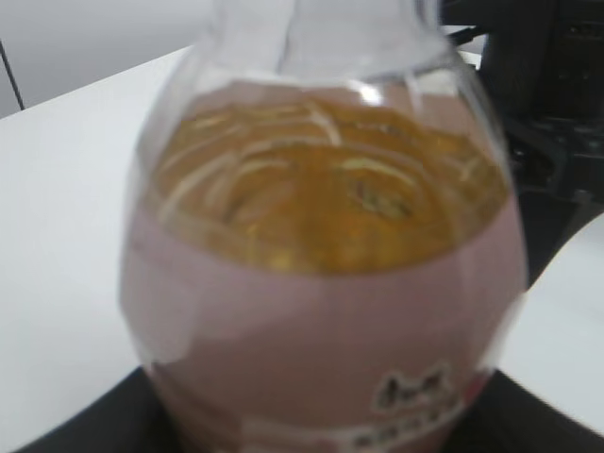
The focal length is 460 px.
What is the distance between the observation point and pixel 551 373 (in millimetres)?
213

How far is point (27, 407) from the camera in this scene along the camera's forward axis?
7.42 inches

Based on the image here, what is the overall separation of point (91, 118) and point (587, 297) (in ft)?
1.212

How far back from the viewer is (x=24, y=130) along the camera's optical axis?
1.188ft

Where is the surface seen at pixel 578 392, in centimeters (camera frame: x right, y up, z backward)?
(12.2, -8.0, -20.5)

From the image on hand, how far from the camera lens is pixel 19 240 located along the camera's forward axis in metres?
0.264

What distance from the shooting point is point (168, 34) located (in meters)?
0.554

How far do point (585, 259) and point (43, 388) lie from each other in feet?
0.949

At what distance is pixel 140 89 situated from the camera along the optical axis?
42.4 cm

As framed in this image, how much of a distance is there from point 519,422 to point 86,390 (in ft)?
0.589

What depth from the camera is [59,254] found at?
256 mm

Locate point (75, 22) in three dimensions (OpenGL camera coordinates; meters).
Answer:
(-0.227, 0.190, -0.471)

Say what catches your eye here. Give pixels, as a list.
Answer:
- bottle [321,283]

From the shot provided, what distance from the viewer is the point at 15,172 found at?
31.8 centimetres

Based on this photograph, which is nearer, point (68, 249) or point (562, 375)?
point (562, 375)

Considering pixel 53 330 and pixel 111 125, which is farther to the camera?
pixel 111 125

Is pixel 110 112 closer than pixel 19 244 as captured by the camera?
No
